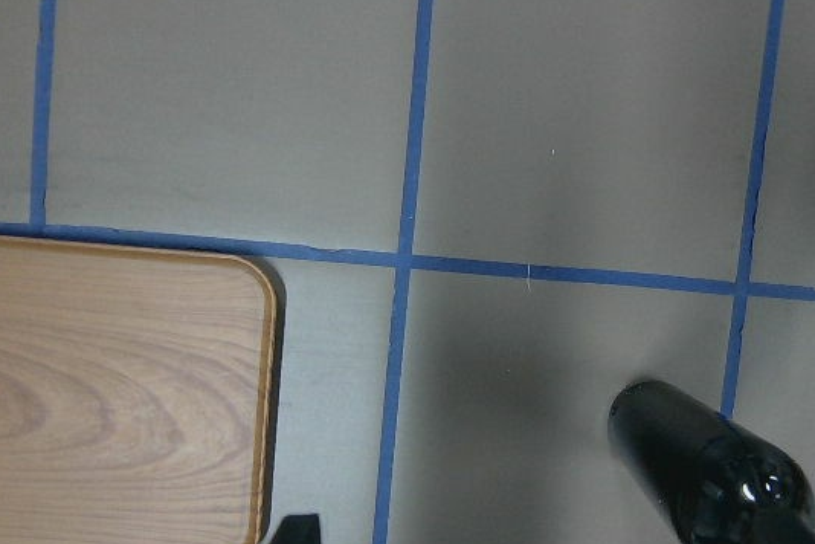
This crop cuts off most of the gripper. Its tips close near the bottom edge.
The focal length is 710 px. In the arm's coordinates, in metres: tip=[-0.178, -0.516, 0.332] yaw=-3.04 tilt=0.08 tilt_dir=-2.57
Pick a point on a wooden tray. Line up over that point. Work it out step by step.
Wooden tray: pixel (128, 356)
Spot straight below the gripper: (460, 324)
Offset right in the picture ≈ -0.224 m
Offset up in the picture ≈ -0.017 m
Picture right, in the arm's axes = (cos(yaw), sin(yaw)) = (cos(-3.04), sin(-3.04)) = (-0.995, -0.101)
Picture up, in the arm's axes = (-sin(yaw), cos(yaw)) = (0.101, -0.995)
Move = offset right · picture right + offset up · picture up = -0.224 · (-0.995, -0.101) + (-0.017) · (0.101, -0.995) = (0.221, 0.040) m
Goal = tip + move = (-0.178, -0.516) + (0.221, 0.040) = (0.043, -0.476) m
Length of the move = √(0.221² + 0.040²) = 0.225 m
Lined up before the move (within 0.02 m)? 0.225 ≥ 0.02, so no
